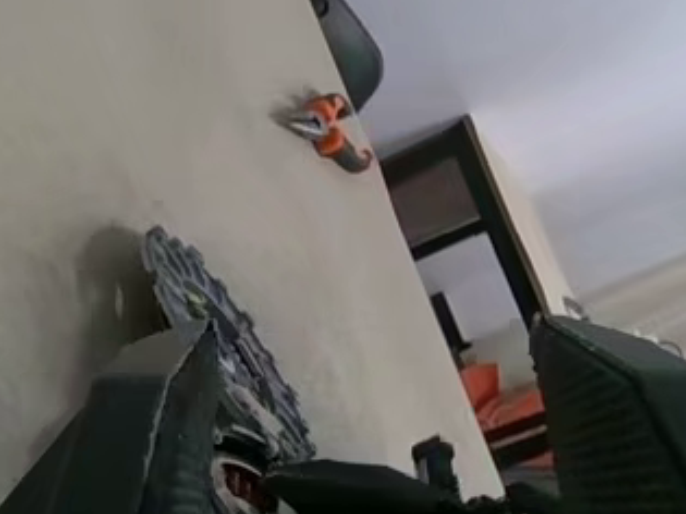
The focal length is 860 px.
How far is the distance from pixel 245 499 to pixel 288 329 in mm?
150

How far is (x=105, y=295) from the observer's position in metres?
0.240

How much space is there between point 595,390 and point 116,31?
27.4 cm

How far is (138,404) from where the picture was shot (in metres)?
0.078

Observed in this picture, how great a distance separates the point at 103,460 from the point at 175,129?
0.274 metres

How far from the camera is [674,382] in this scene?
7.8 cm

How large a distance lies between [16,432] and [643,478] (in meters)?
0.148

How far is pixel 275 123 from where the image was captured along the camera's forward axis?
0.475 metres

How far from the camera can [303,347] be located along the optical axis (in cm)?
37.3

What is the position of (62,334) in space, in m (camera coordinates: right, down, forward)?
(-0.071, 0.020, 0.213)

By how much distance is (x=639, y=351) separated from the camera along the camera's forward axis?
8.6 centimetres

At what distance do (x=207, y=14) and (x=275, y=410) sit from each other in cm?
24.5

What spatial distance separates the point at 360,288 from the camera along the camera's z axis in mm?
508

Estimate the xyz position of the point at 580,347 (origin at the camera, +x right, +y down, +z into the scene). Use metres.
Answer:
(0.025, 0.010, 0.092)

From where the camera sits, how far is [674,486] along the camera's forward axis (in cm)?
6.9

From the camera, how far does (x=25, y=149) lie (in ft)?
0.755

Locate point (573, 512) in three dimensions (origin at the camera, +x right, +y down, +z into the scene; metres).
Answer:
(0.026, 0.029, 0.095)

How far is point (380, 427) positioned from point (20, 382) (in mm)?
265
